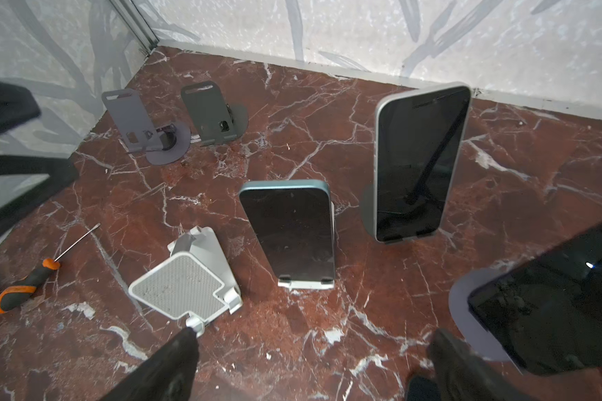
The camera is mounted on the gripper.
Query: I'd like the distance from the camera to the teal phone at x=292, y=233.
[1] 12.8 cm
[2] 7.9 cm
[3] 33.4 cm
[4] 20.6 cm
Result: [4]
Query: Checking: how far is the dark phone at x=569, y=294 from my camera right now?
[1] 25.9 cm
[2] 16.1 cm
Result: [2]
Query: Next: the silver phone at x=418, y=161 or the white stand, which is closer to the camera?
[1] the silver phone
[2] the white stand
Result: [1]
